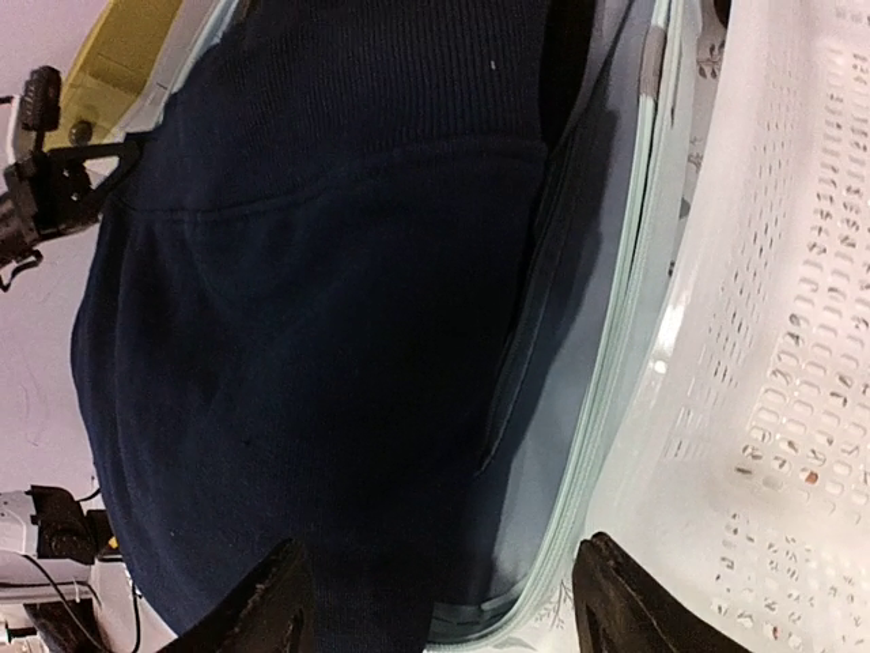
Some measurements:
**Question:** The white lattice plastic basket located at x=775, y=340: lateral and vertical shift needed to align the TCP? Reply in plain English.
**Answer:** Adjust 6.3 inches to the right and 0.1 inches up.

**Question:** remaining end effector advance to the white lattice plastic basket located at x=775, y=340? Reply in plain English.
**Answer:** It's 3.8 inches.

